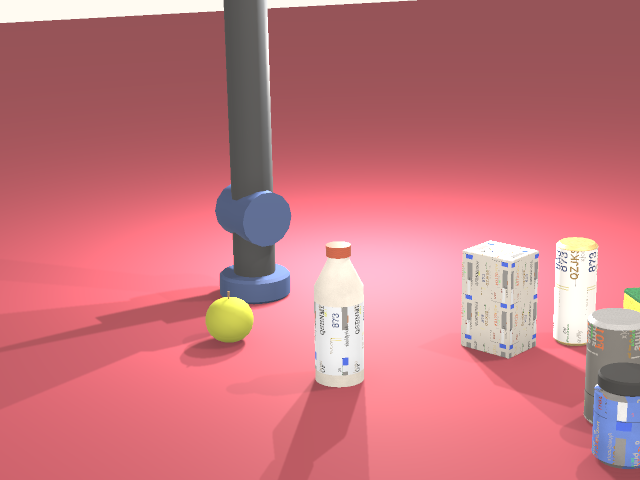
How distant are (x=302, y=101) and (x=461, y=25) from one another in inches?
75.46

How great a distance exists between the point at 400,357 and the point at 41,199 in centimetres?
108.6

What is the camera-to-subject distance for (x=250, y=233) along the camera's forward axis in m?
1.83

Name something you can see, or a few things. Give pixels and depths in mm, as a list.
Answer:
- bottle (339,320): 1530 mm

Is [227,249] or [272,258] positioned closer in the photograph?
[272,258]

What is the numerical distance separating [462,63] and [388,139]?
1286 millimetres

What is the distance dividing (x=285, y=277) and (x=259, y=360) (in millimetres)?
255

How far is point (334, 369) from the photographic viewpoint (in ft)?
5.08

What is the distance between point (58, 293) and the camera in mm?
1922

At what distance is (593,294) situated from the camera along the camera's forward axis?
1.66m

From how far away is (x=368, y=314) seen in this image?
1.81m

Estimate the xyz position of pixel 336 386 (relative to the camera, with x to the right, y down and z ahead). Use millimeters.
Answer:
(20, 176, 1553)

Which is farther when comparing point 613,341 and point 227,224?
point 227,224

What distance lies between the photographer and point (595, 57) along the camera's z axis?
430.6 cm

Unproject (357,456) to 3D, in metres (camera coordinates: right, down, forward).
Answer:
(0.040, 0.229, 1.366)

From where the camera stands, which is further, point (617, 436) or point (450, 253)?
point (450, 253)

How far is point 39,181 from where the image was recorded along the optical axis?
8.673 feet

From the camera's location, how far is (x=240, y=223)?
5.988ft
